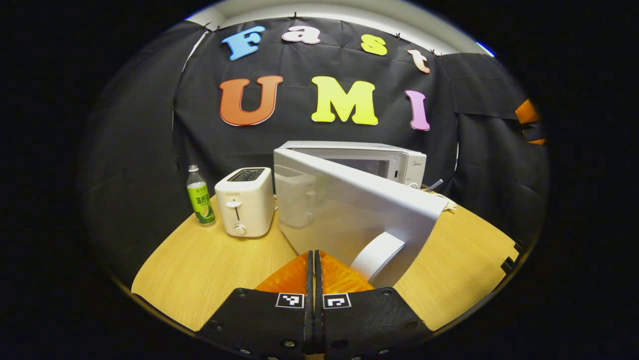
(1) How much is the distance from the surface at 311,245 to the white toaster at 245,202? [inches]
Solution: 7.2 in.
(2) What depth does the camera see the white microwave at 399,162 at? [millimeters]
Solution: 372 mm.
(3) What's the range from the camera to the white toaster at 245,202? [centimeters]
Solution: 31.6 cm.
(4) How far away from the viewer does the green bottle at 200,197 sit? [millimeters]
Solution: 331 mm.
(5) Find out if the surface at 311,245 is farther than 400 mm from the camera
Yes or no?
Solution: No.
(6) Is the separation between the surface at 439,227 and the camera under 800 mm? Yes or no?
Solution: Yes.
